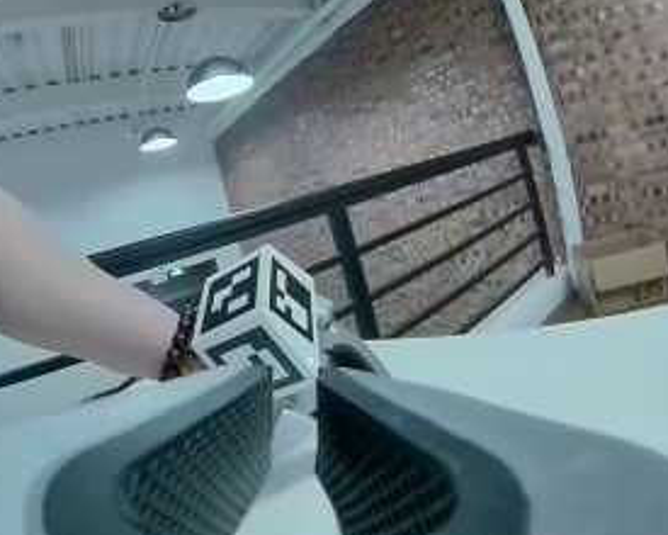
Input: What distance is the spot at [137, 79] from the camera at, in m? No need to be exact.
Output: ~3.7 meters
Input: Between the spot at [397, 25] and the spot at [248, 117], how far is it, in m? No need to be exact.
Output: ~2.9 meters
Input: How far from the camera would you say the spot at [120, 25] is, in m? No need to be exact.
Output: ~2.6 meters
